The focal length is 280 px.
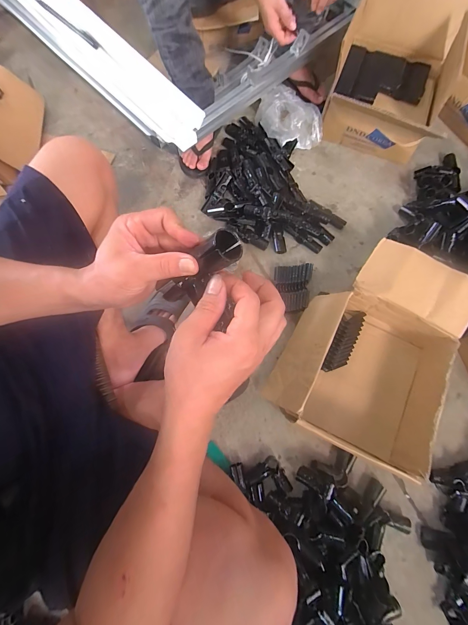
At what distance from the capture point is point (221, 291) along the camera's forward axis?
266 mm

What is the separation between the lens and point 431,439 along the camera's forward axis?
602 millimetres

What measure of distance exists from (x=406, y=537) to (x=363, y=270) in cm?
65.5

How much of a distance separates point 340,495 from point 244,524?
0.442 meters

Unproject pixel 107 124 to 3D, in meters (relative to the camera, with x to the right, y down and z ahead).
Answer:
(-0.430, -0.643, 0.946)

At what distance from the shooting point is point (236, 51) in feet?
3.313

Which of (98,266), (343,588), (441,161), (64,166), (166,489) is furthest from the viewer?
(441,161)

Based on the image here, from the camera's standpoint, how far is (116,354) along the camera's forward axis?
589 mm

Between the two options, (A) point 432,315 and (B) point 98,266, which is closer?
(B) point 98,266

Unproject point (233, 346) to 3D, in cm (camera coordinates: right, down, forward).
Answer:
(0.0, 2.8, 23.8)

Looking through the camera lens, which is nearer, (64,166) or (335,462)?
(64,166)

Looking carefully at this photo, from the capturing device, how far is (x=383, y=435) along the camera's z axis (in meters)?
0.756

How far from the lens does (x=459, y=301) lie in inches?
25.12

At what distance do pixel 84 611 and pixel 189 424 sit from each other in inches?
7.36

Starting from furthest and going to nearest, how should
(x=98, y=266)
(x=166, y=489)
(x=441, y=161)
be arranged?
(x=441, y=161)
(x=98, y=266)
(x=166, y=489)

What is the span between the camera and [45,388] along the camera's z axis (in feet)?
1.320

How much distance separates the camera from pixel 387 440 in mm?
741

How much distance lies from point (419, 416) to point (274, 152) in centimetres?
83.5

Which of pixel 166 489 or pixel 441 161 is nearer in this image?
pixel 166 489

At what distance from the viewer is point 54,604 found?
34.8cm

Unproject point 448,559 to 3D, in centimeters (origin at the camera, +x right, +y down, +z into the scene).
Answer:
(50.3, 57.3, 66.1)

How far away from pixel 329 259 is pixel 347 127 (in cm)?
43.3

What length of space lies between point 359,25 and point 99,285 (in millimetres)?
1203
